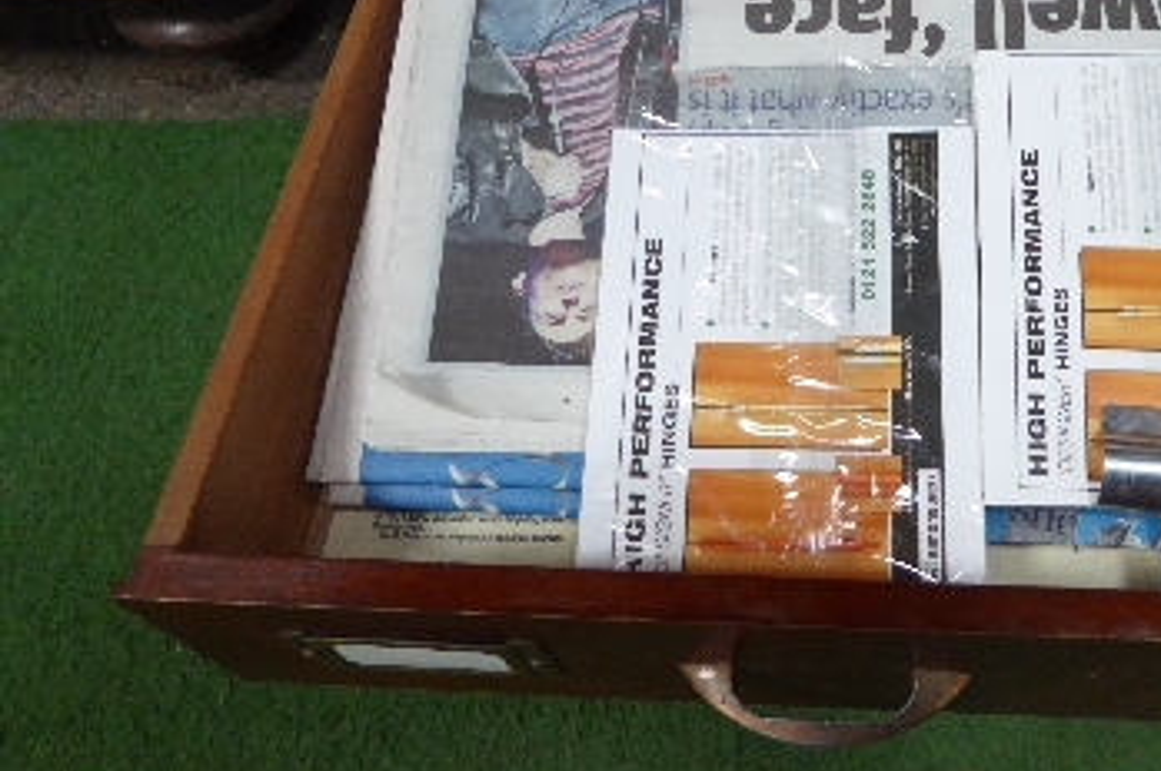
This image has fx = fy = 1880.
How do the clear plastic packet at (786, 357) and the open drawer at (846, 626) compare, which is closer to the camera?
open drawer
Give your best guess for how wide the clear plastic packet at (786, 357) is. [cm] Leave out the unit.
15.8
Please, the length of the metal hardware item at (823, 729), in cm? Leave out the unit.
8.6
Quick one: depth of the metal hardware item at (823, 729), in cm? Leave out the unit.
63.1
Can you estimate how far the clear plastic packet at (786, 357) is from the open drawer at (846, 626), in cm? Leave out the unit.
12.7
